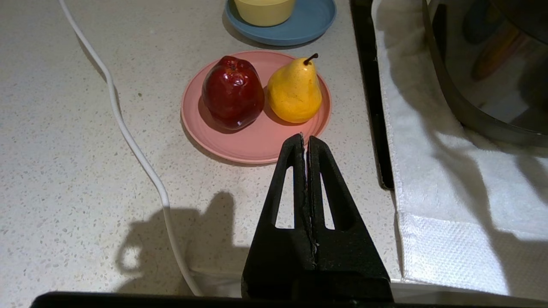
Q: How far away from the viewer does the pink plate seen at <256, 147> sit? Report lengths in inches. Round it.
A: 13 in
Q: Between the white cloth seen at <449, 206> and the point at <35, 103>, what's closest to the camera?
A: the white cloth seen at <449, 206>
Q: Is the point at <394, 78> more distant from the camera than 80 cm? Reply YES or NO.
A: NO
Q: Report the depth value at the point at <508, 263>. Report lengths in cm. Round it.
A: 27 cm
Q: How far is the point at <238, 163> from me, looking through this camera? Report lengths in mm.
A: 322 mm
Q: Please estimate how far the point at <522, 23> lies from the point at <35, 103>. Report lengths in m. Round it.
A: 0.55 m
